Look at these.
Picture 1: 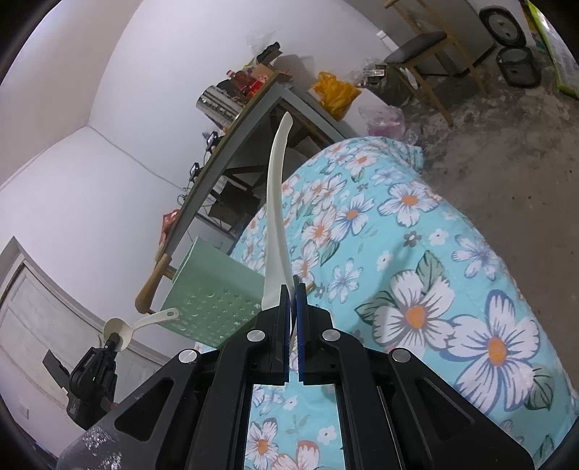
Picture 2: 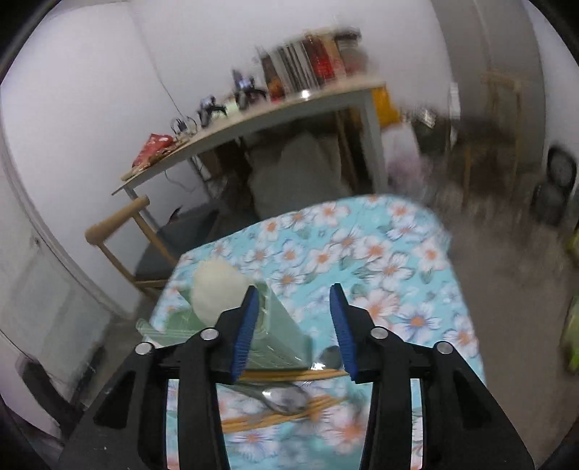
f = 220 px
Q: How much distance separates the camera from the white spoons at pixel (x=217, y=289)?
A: 18.9 cm.
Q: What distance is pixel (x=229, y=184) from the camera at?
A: 112.3 cm.
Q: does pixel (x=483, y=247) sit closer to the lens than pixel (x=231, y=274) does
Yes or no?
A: No.
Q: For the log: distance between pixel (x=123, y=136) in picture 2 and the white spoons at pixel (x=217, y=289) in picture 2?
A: 190.7 cm.
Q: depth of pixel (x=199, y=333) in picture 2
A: 7.5 cm.
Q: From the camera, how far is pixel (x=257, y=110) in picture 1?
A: 59.6 cm.
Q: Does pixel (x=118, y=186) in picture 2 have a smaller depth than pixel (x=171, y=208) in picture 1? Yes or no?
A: Yes.
